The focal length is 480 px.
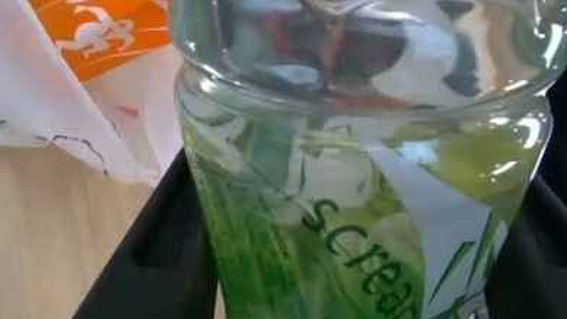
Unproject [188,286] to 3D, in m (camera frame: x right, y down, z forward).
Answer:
(-0.015, 0.020, 0.079)

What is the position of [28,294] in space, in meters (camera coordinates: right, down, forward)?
(-0.122, 0.065, 0.237)

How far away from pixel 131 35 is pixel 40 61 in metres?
0.050

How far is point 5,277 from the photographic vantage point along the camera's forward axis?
0.226m

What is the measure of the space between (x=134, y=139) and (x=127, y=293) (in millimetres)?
225

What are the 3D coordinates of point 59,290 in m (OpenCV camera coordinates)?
(-0.118, 0.069, 0.261)

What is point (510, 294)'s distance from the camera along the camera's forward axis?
0.085 metres

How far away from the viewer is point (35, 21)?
0.207 metres

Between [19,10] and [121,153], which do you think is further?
[121,153]

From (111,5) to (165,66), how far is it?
0.069 m

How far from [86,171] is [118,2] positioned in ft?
0.426

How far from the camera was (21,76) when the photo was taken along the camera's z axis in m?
0.213

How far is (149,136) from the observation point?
0.295 m

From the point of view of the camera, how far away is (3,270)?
0.746ft

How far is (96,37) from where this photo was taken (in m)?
0.244

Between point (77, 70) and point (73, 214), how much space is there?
3.51 inches

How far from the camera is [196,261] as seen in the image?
84 mm

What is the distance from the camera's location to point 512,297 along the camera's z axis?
0.277 feet
